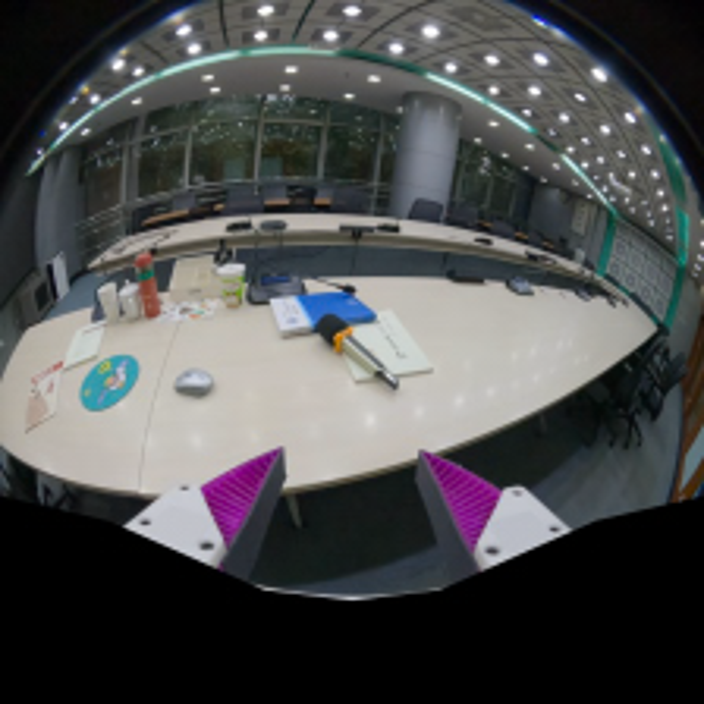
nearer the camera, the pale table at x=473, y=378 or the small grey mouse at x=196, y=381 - the small grey mouse
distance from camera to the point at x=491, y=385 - 67.4 centimeters
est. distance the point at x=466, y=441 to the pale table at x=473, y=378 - 21.9 centimeters
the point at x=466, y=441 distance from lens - 51.9 centimeters
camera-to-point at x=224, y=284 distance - 77.5 centimeters
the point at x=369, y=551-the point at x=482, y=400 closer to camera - the point at x=482, y=400
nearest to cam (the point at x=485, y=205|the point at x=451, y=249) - the point at x=451, y=249
